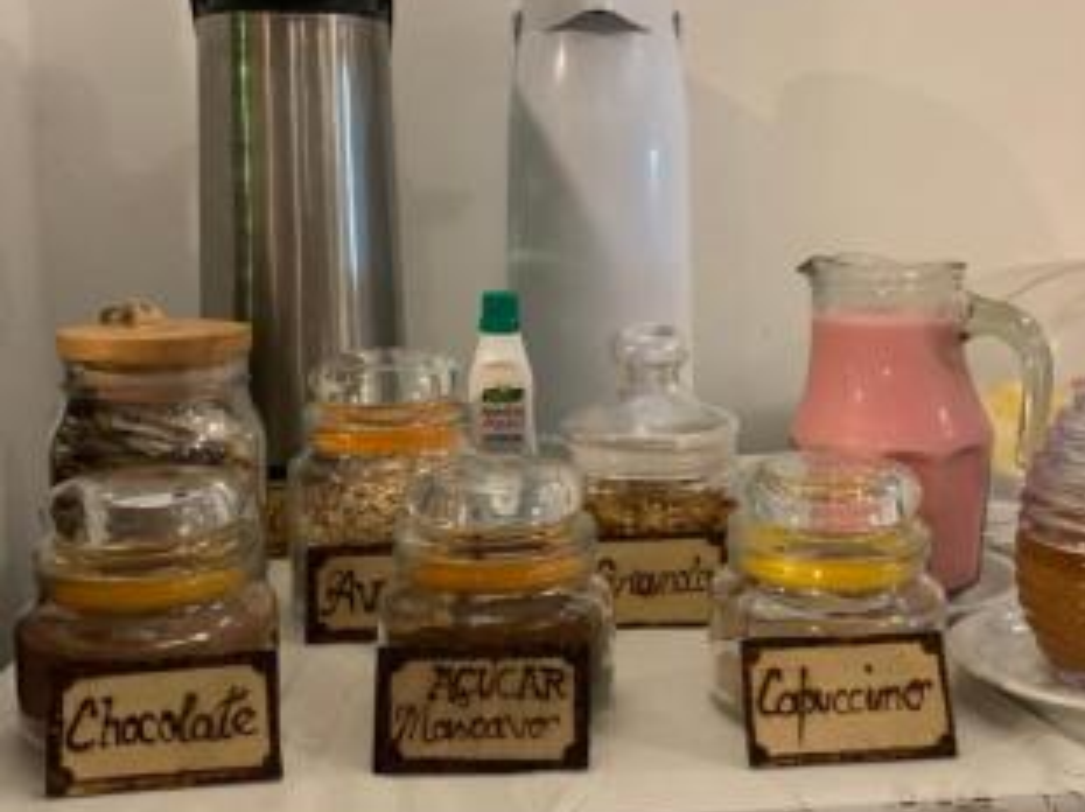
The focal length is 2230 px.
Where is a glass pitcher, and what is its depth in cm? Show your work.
Location: (915, 386)
Edge pixels: (855, 253), (978, 575)
Size in the image = sqrt((978 - 855)^2 + (575 - 253)^2) = 345 px
Actual size ≈ 17.5 cm
Depth = focal length * actual size / size in the image = 2230 * 17.5 / 345 = 113.1 cm
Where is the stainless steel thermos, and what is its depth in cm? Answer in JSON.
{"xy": [292, 134], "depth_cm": 126.0}
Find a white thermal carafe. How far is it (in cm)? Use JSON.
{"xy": [596, 152], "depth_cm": 132.3}
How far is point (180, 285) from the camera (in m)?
1.512
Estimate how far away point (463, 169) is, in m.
1.528
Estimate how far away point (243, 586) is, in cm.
97.0
